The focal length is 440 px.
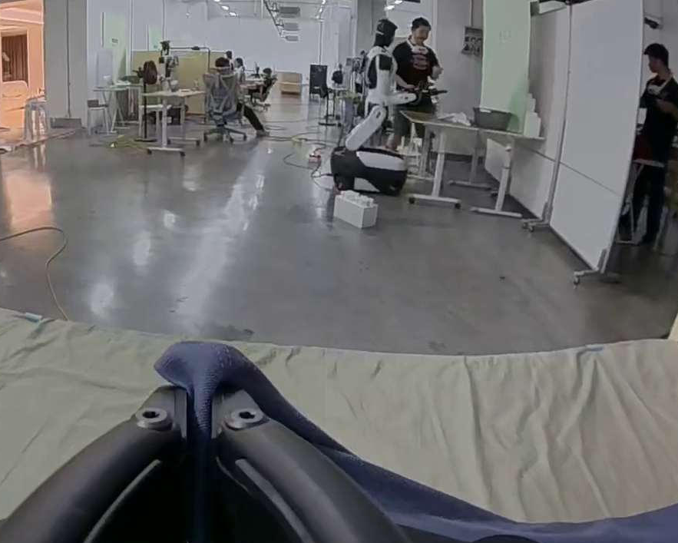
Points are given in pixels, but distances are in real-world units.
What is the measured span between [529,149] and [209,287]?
10.460ft

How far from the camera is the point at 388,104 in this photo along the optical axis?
3.733 meters

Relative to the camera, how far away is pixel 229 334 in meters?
1.799

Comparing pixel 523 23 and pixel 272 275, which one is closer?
pixel 272 275

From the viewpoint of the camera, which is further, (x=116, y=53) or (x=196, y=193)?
(x=116, y=53)

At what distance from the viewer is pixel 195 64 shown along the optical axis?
19.411ft

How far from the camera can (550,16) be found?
3.142m

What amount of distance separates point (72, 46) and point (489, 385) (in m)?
7.024

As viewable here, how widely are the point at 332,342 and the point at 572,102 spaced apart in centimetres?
267.1

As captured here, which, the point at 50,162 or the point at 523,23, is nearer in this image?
the point at 523,23

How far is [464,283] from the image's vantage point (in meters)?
2.533

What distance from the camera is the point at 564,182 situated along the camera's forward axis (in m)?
3.223

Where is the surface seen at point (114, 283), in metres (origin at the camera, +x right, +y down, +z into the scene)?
(-1.115, 0.083, 1.998)

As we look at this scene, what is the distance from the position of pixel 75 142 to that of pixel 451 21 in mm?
5331

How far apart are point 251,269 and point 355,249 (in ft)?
2.442

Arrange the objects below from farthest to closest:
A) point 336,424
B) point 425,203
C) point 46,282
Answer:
point 425,203, point 46,282, point 336,424

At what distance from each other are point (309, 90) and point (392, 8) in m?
1.981

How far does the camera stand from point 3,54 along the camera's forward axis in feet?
16.326

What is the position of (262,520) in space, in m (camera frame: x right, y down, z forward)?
(-0.011, 0.049, 0.077)

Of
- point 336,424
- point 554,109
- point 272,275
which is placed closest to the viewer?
point 336,424

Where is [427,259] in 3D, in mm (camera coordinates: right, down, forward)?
(561, -61, 2786)

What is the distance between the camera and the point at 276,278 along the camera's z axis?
2.334 metres

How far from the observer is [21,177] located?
3375 millimetres
